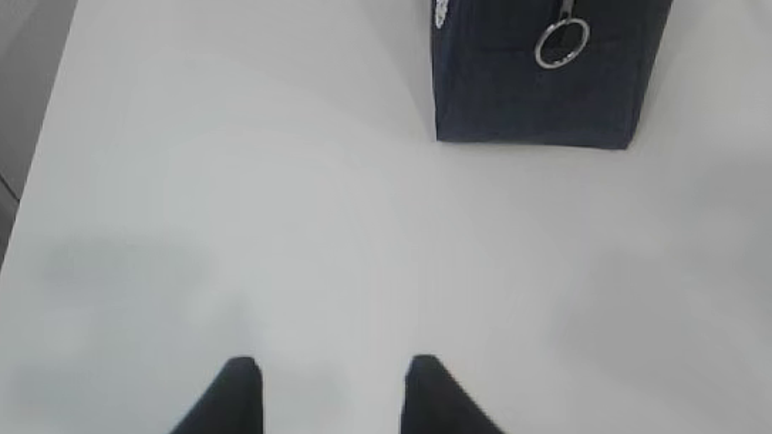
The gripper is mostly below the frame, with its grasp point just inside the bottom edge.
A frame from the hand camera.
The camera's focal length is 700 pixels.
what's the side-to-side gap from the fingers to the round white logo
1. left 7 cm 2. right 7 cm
2.
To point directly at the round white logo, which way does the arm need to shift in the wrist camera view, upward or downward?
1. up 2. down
1.
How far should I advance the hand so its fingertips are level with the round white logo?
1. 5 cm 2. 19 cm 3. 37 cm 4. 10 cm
3.
